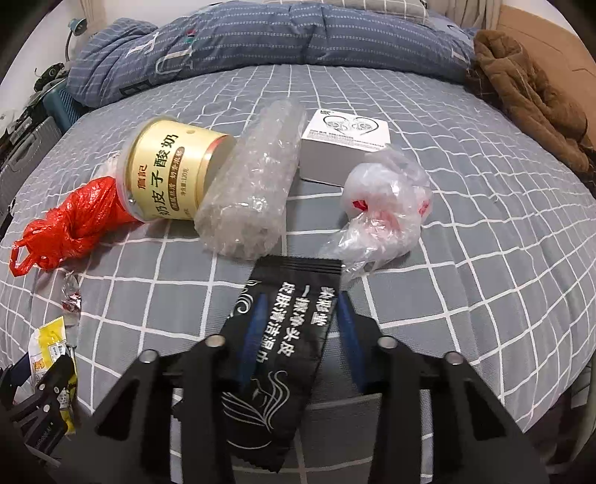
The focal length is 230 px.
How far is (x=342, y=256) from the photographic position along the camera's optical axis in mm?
129

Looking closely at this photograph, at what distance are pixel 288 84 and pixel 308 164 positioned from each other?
0.349 metres

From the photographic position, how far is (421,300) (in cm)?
12.6

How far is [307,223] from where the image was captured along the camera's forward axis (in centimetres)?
16.6

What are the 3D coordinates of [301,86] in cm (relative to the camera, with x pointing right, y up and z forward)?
(-0.4, 31.2, 38.4)

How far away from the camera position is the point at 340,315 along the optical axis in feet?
0.341

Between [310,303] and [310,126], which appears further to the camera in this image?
[310,126]

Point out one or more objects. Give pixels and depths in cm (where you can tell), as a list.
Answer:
- white box (346,145): 15.5 cm
- black wipe packet (287,328): 10.4 cm
- brown coat (529,92)
- crumpled clear bag (383,213)
- rolled blue duvet (260,38)

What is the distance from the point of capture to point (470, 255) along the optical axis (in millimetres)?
149

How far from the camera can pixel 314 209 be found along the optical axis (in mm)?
174

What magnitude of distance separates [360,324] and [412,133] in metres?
0.270

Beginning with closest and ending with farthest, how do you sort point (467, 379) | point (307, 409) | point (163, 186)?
point (467, 379)
point (307, 409)
point (163, 186)

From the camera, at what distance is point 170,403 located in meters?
0.056

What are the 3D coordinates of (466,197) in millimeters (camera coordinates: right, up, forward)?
(166, 46, 188)

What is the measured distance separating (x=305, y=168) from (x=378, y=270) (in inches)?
3.84

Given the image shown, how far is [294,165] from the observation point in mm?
139

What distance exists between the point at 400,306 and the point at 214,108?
38.9 cm

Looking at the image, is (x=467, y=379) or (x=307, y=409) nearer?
(x=467, y=379)
